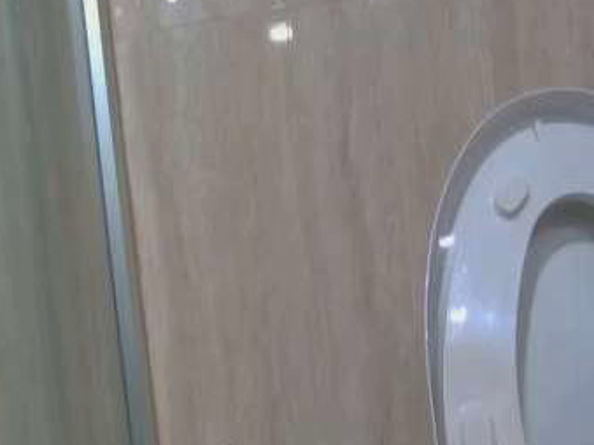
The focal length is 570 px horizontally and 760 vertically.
Say the depth of the point at (417, 81).
=> Around 93.2cm.
Say whether the point at (235, 260) sits closer to the lens than the point at (470, 251) does. Return a boolean.
=> False
How much distance lies between the point at (417, 81) and the point at (470, 251), point to point?
=> It comes to 36.3cm.
Find the distance between the point at (509, 34) and the camera.
=> Roughly 92.9cm from the viewpoint.
